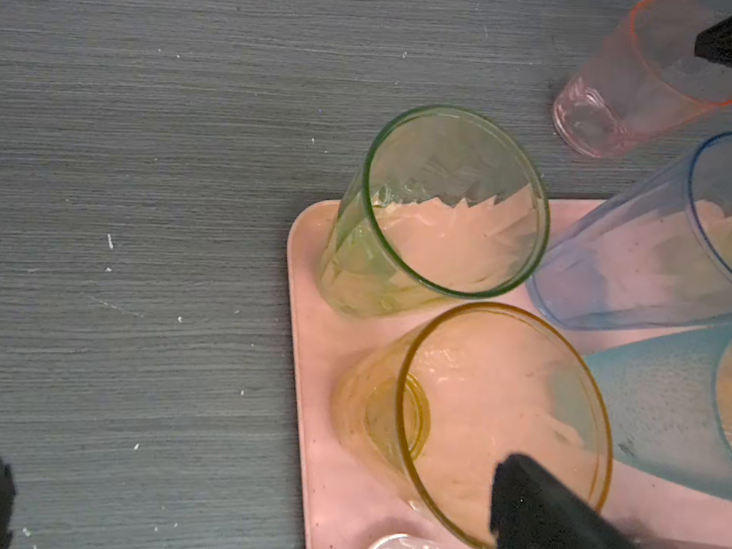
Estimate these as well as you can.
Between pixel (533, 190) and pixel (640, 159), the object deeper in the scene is pixel (640, 159).
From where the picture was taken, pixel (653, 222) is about 291 mm away.
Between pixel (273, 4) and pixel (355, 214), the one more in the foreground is pixel (355, 214).
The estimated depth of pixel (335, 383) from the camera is 333 mm.
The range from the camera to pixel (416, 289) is 222 mm.
